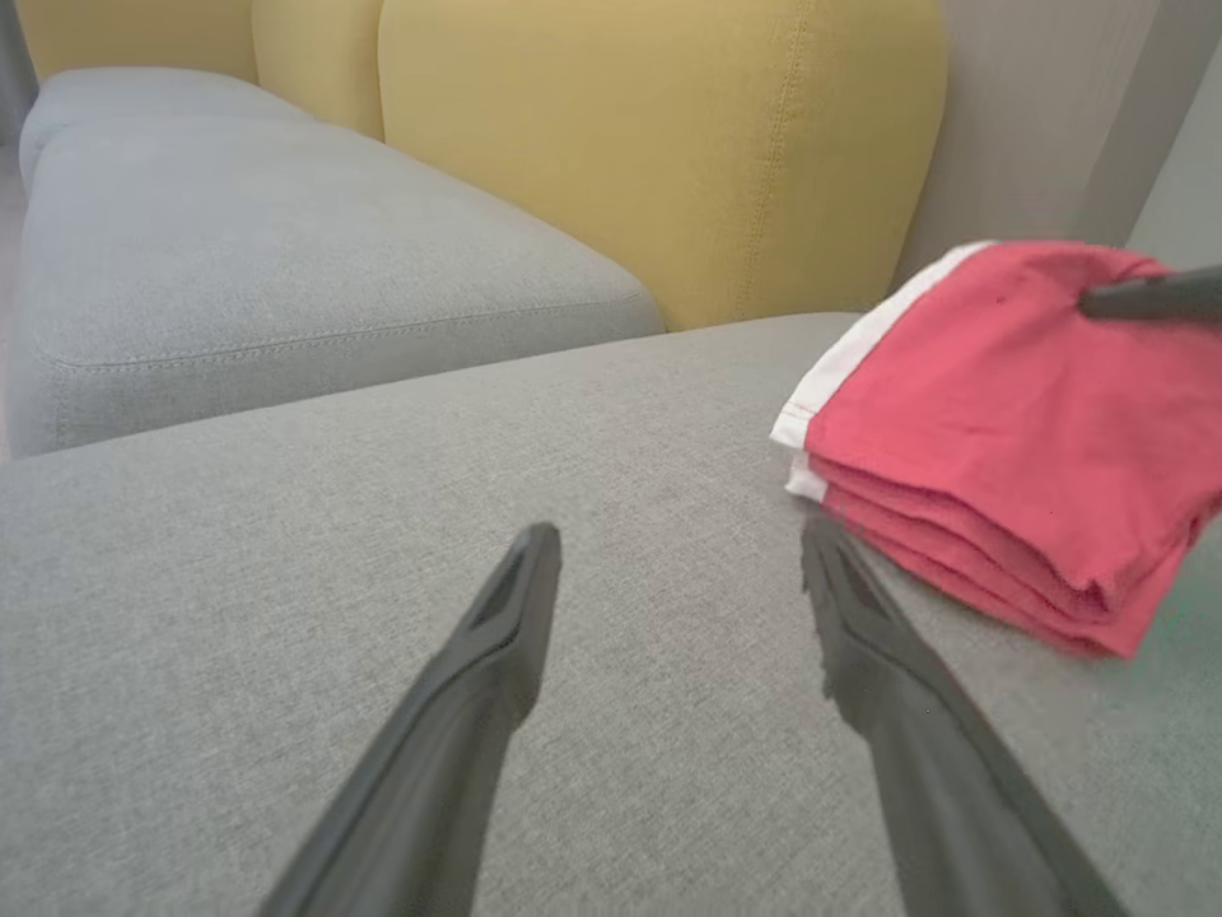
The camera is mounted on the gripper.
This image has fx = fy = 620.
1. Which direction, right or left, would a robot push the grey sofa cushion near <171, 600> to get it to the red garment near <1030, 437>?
right
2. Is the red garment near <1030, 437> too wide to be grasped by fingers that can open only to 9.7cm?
yes
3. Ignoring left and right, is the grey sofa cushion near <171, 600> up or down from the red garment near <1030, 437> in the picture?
down
